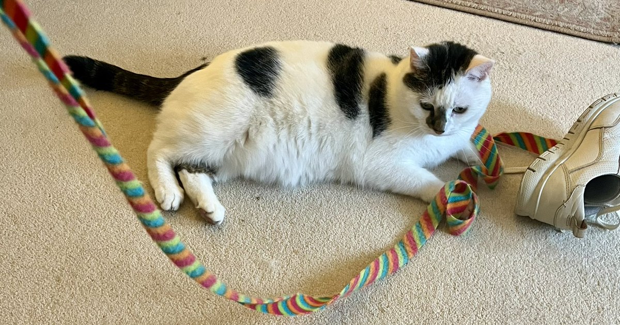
**Which is more close to camera, the cat at pixel (306, 118) or the surface at (489, 38)?**
cat at pixel (306, 118)

**In this picture, how far from the camera is the surface at (254, 276), in cm? Digits only.**
71.8

**Distance of the surface at (272, 121) from the lens, in cm? Digits only.**
76.9

**Where along the depth axis is the surface at (260, 136), counting from the camera, in cm? Digits only.**
77.1

**Checking: how far is the surface at (489, 38) from the cat at pixel (306, 118), in cm? Digits only.**
44.1

